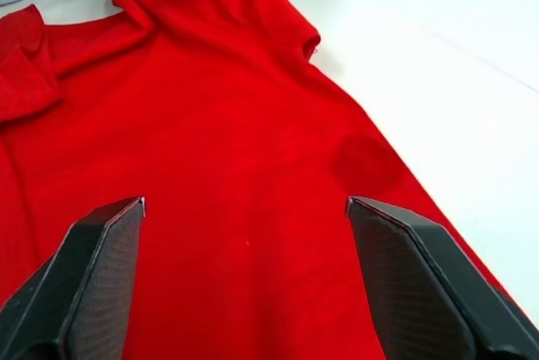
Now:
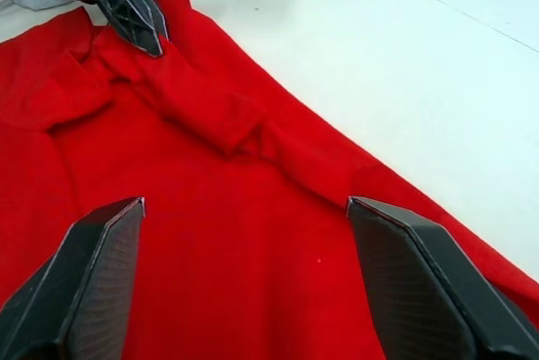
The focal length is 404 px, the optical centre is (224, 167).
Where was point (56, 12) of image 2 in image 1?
[7, 11]
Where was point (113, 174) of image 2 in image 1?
[61, 170]
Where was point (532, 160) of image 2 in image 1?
[458, 145]
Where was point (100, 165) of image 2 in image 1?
[49, 161]
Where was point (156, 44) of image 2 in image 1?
moved
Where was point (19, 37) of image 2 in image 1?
out of view
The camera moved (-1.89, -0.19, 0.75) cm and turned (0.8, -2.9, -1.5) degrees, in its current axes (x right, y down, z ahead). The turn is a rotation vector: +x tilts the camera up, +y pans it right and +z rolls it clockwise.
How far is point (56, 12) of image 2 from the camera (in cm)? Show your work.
Same point in image 1: (7, 11)
Lens distortion: small
Without the rotation = (7, 11) rotated by (-0.8, 2.9, 1.5) degrees = (38, 16)
Disparity in x = 38 - 56 = -18 px
Pixels from centre = 38 - 224 = -186 px
Depth = (focal length * move right - pixels from centre * move ahead) / disparity = (404 * (-1.89) - (-186) * 0.75) / (-18) = (-763.56 - (-139.5)) / (-18) = -624.06 / (-18) = 34.7 cm
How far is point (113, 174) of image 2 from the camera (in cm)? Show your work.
Same point in image 1: (61, 170)
Lens distortion: small
Without the rotation = (61, 170) rotated by (-0.8, 2.9, 1.5) degrees = (84, 172)
Disparity in x = 84 - 113 = -29 px
Pixels from centre = 84 - 224 = -140 px
Depth = (focal length * move right - pixels from centre * move ahead) / disparity = (404 * (-1.89) - (-140) * 0.75) / (-29) = (-763.56 - (-105)) / (-29) = -658.56 / (-29) = 22.7 cm
